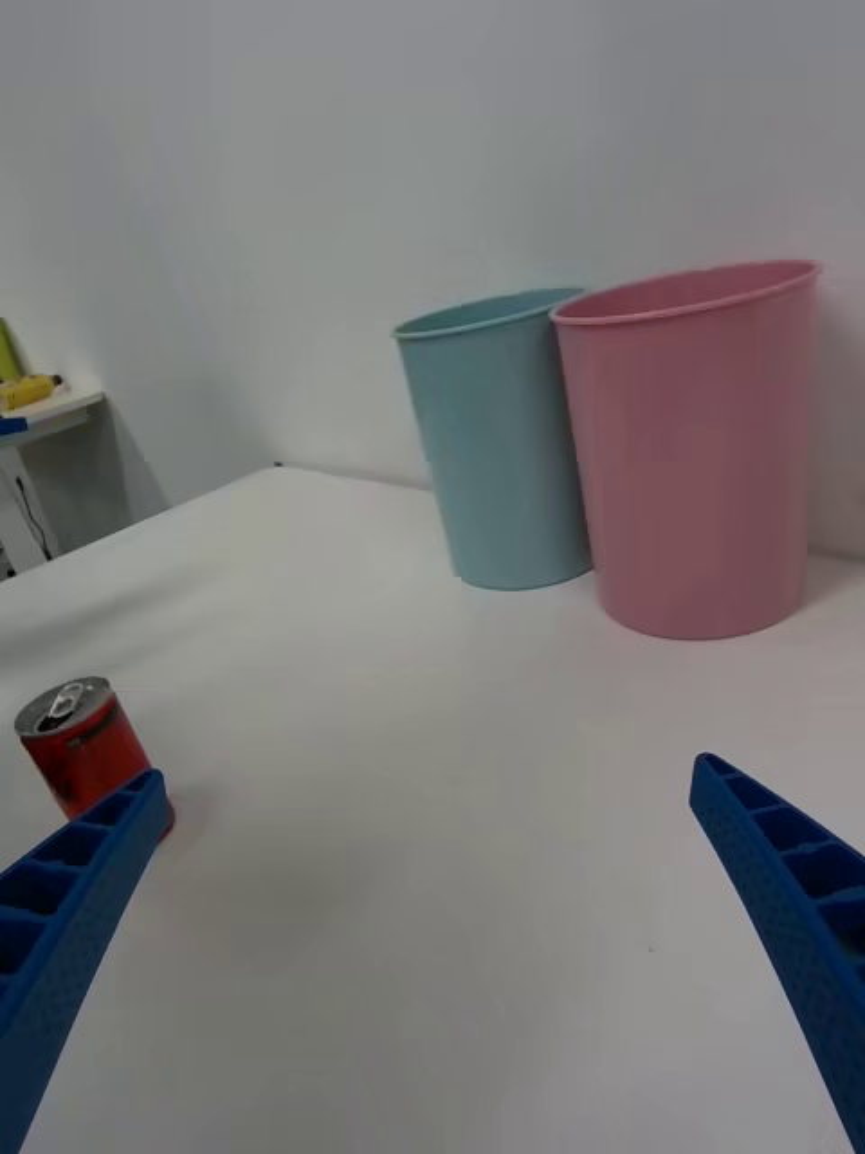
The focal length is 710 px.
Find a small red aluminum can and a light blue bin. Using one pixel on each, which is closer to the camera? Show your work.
Small red aluminum can: at (83, 751), depth ~ 37.6 cm
Light blue bin: at (496, 440), depth ~ 54.7 cm
Depths: 37.6 < 54.7
Closer: small red aluminum can
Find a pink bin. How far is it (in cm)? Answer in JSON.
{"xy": [696, 448], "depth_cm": 42.8}
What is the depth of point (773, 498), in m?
0.445
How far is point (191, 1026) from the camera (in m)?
0.312
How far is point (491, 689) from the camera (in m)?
0.491
